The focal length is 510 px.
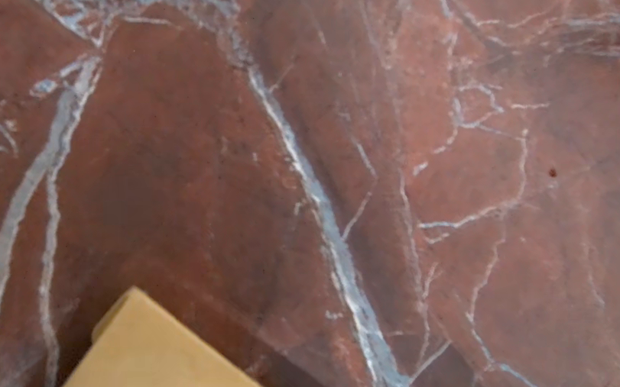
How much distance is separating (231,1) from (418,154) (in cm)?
5.4

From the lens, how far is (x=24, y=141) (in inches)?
3.21

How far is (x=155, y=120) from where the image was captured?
9.4 cm

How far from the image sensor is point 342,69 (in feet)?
0.369

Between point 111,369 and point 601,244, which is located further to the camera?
point 601,244

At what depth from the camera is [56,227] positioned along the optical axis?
0.287 feet

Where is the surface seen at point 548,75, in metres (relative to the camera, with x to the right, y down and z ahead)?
(0.052, -0.027, 0.141)

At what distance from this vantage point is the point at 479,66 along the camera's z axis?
13.1 cm

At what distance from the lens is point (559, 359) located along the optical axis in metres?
0.164

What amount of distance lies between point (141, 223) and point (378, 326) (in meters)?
0.062

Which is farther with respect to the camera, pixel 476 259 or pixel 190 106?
pixel 476 259

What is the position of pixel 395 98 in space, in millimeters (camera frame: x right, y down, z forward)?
(17, -20, 121)

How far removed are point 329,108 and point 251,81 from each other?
0.062 feet

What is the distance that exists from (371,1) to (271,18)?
0.075 ft

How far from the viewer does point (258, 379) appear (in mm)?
117

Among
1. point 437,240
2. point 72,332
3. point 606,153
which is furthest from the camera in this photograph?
point 606,153

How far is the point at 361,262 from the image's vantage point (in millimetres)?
125

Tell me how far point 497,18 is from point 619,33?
0.037 meters

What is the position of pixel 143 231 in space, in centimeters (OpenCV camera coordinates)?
(-3.2, 0.7, 9.7)

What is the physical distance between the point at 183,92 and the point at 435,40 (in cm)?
5.8

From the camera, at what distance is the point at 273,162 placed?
0.109 m

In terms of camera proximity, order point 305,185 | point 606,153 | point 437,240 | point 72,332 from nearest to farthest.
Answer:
point 72,332
point 305,185
point 437,240
point 606,153

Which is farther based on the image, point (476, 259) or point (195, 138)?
point (476, 259)
